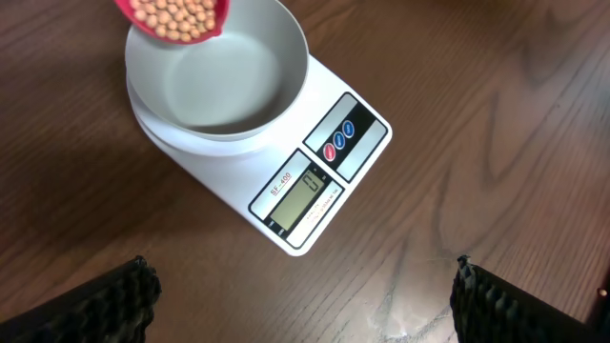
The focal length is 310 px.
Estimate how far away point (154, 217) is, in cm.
25.5
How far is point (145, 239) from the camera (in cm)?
25.0
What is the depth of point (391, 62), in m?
0.332
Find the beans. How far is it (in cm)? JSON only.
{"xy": [176, 17], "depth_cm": 20.0}
